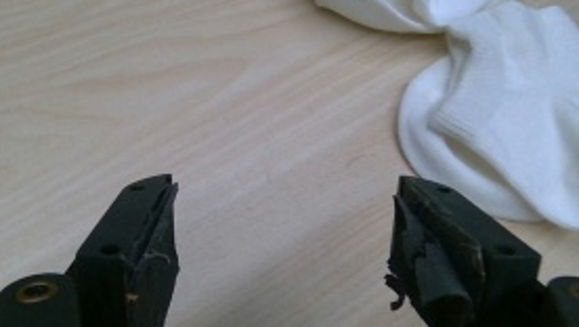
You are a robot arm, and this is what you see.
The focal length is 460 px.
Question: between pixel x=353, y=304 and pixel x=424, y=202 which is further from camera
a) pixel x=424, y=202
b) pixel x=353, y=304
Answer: b) pixel x=353, y=304

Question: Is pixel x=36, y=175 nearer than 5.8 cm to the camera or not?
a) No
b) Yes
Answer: a) No

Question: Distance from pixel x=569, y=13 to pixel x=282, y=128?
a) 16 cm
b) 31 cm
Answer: a) 16 cm

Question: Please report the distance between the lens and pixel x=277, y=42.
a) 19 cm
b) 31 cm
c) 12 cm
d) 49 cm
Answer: a) 19 cm

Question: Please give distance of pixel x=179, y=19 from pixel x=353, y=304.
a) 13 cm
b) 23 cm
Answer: a) 13 cm

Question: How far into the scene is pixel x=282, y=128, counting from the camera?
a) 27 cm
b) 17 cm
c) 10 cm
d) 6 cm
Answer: b) 17 cm

